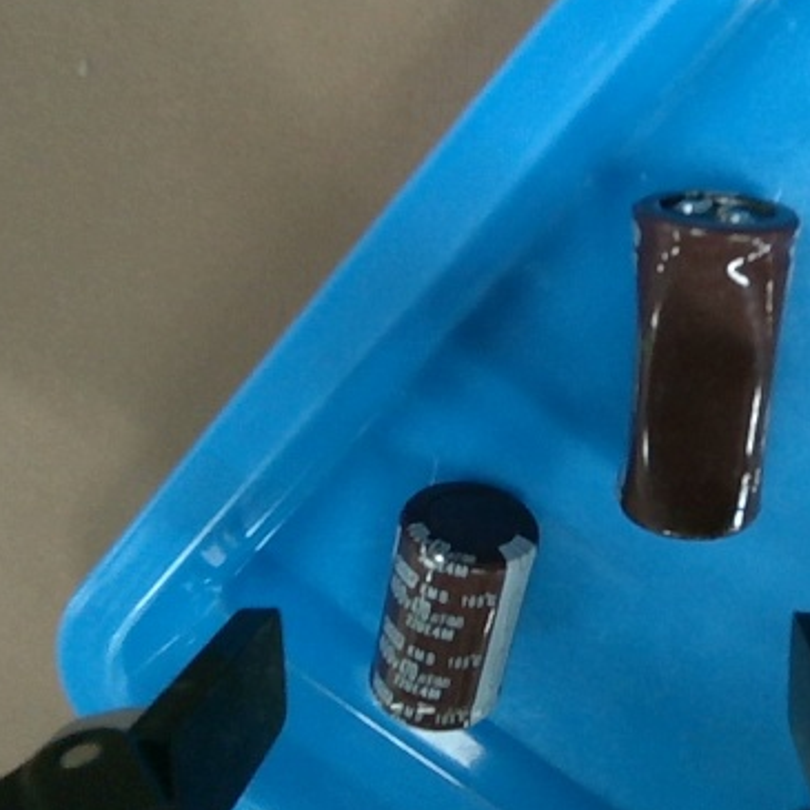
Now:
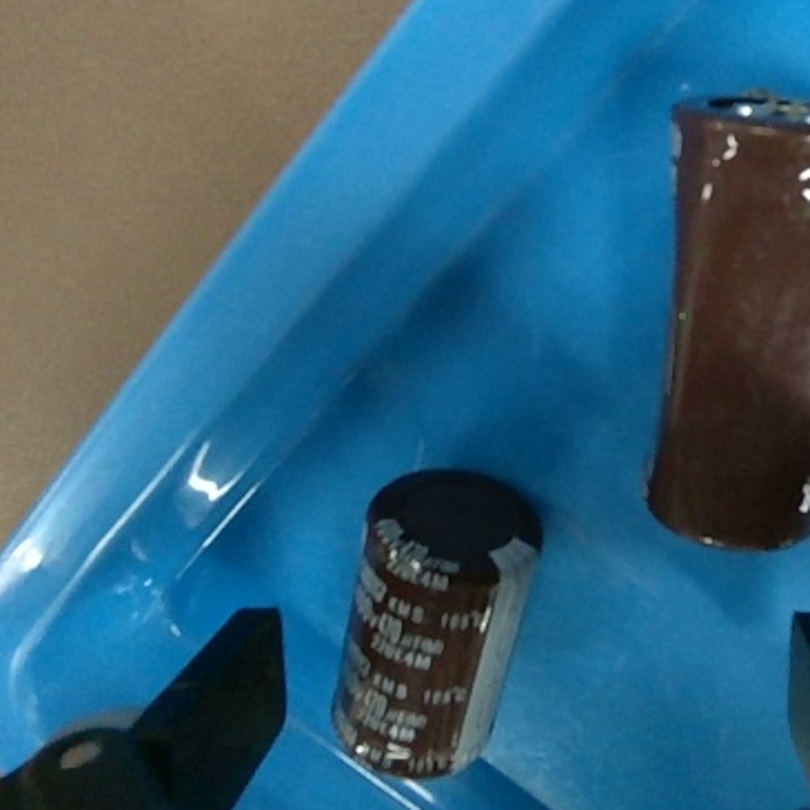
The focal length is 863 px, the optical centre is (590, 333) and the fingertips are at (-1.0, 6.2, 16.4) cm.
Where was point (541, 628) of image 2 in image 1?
[538, 607]
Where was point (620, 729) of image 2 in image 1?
[603, 691]
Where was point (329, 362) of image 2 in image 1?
[367, 404]
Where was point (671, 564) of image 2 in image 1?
[640, 552]
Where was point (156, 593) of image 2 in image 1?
[216, 590]
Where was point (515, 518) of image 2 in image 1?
[517, 518]
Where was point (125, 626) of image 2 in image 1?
[191, 619]
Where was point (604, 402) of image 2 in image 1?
[587, 425]
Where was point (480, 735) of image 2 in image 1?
[491, 694]
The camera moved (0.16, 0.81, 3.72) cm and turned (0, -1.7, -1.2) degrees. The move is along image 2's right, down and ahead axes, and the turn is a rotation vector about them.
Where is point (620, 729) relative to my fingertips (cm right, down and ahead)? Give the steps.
In image 1: (603, 691)
Lens distortion: small
Corrected for the turn = (603, 691) rotated by (0, 1.7, 1.2) degrees = (621, 692)
Disparity in y = 692 − 729 = -37 px
Pixels from centre = 692 − 333 = 359 px
Depth = (focal length × move down − pixels from centre × move ahead) / disparity = (863 × 0.81 − 359 × 3.72) / (-37) = (699.03 − 1335.48) / (-37) = -636.45 / (-37) = 17.2 cm
Right of the camera = (x − centre x) × depth / focal length = (620 − 590) × 17.2 / 863 = 0.6 cm
Down from the camera = (y − centre y) × depth / focal length = (729 − 333) × 17.2 / 863 = 7.9 cm
From the fingertips = (right, down, depth) − fingertips = (0.6, 7.9, 17.2) − (-1.0, 6.2, 16.4) = (1.6, 1.7, 0.8) cm
Between the fingers? no
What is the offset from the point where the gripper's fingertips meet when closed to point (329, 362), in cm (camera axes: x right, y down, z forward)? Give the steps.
In image 1: (367, 404)
Lens distortion: small
Corrected for the turn = (367, 404) rotated by (0, 1.7, 1.2) degrees = (393, 399)
Disparity in x = 393 − 329 = 64 px
Pixels from centre = 393 − 590 = -197 px
Depth = (focal length × move right − pixels from centre × move ahead) / disparity = (863 × 0.16 − (-197) × 3.72) / 64 = (138.08 − (-732.84)) / 64 = 870.92 / 64 = 13.6 cm
Right of the camera = (x − centre x) × depth / focal length = (329 − 590) × 13.6 / 863 = -4.1 cm
Down from the camera = (y − centre y) × depth / focal length = (362 − 333) × 13.6 / 863 = 0.5 cm
From the fingertips = (right, down, depth) − fingertips = (-4.1, 0.5, 13.6) − (-1.0, 6.2, 16.4) = (-3.1, -5.7, -2.8) cm
Between the fingers? no
